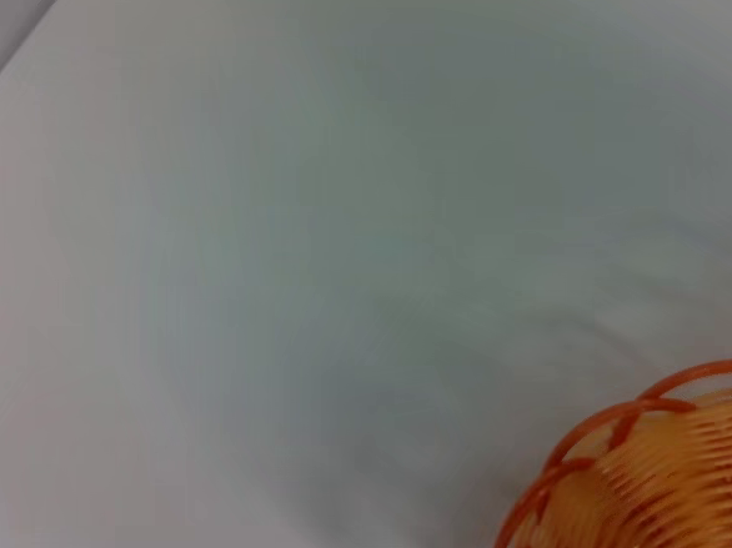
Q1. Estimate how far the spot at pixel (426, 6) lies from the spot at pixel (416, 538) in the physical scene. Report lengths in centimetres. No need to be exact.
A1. The distance is about 18 centimetres.

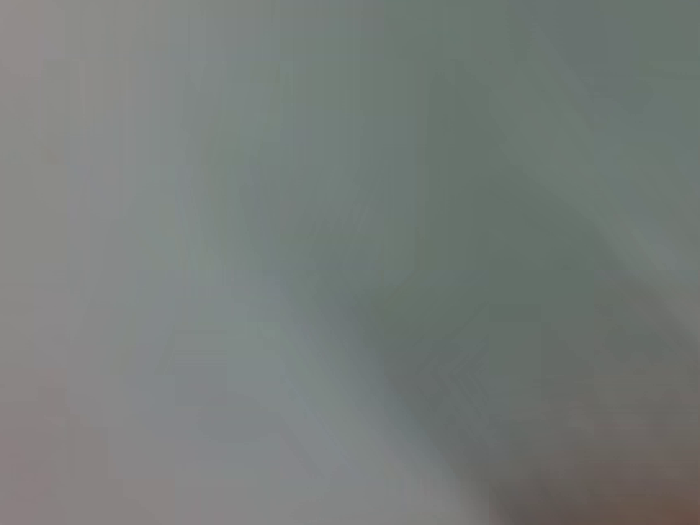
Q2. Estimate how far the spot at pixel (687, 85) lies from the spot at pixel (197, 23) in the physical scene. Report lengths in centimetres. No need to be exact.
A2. The distance is about 14 centimetres.

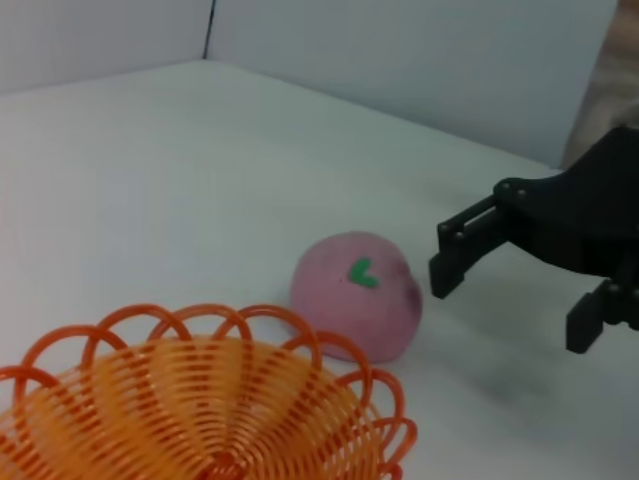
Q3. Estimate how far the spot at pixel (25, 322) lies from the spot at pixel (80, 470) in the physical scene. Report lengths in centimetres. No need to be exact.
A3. The distance is about 12 centimetres.

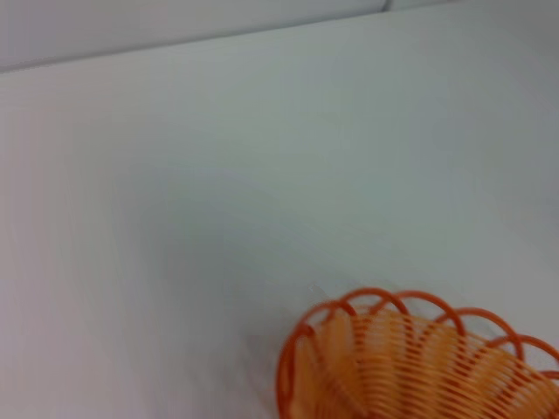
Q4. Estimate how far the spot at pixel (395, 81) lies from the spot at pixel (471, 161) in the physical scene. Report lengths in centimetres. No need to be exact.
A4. The distance is about 10 centimetres.

